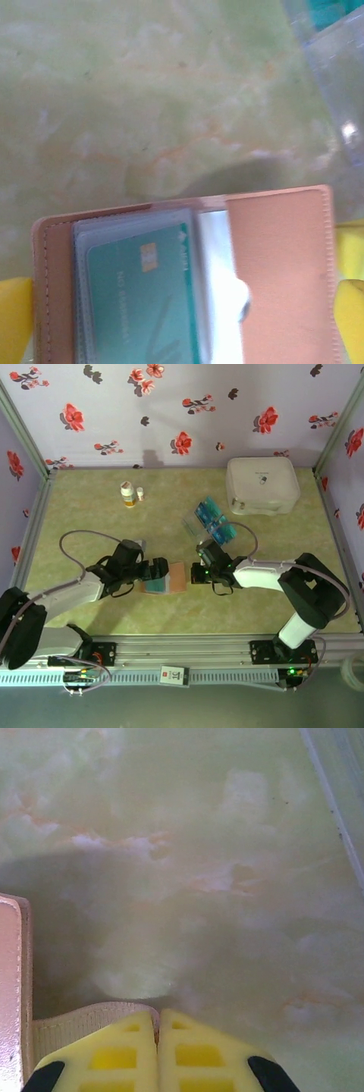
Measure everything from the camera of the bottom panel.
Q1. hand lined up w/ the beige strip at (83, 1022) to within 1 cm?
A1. no

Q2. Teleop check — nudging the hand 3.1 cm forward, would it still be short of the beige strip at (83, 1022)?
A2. no

